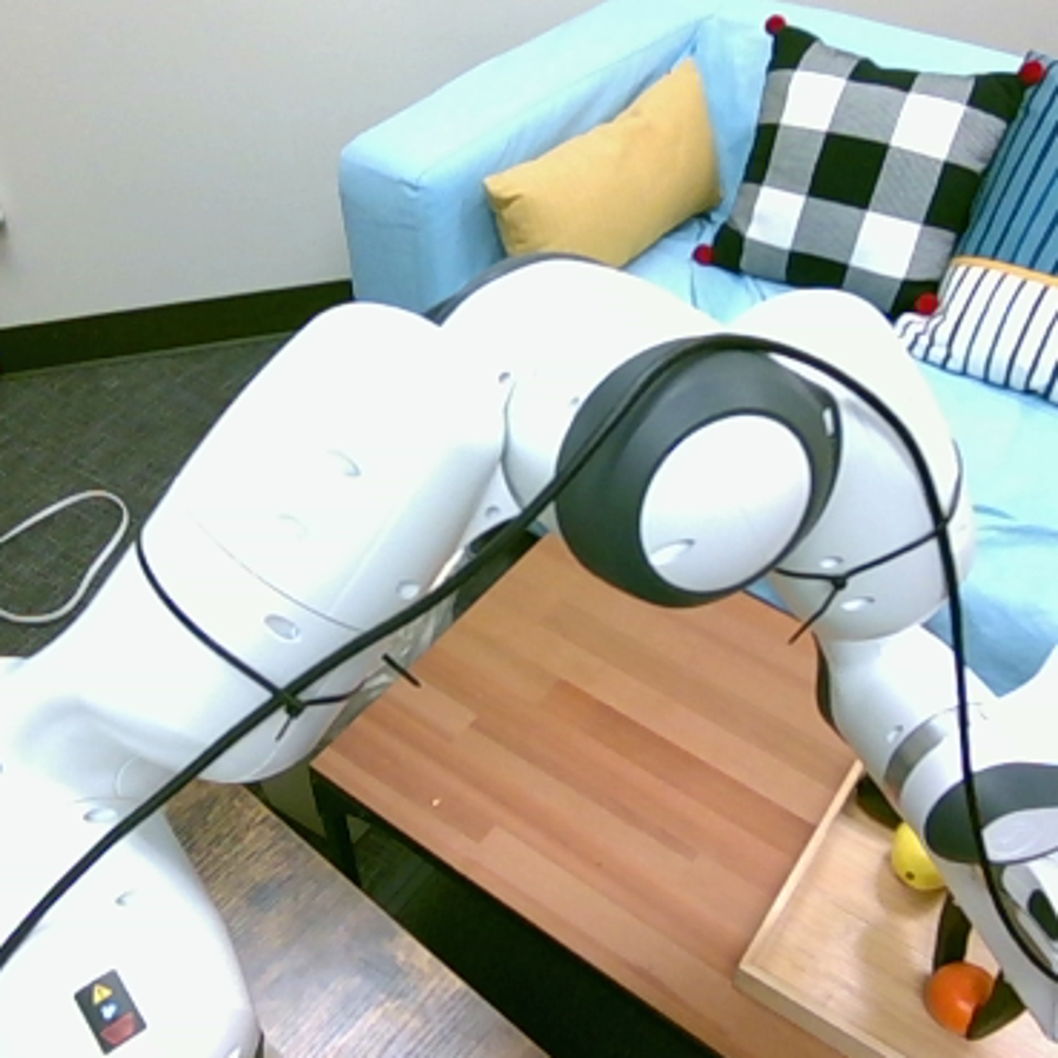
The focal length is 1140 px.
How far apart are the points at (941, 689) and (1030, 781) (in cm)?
7.9
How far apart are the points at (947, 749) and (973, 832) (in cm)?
5.0
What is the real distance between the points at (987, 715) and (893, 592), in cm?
21.9
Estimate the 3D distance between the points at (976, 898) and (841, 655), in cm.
25.5
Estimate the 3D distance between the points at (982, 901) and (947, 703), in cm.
21.6
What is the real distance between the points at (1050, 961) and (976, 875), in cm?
8.9
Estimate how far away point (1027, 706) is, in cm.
68.6
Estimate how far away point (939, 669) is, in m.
0.73
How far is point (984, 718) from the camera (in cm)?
69.0
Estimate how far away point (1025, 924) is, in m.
0.79
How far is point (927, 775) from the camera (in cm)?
68.9
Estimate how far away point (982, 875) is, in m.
0.83
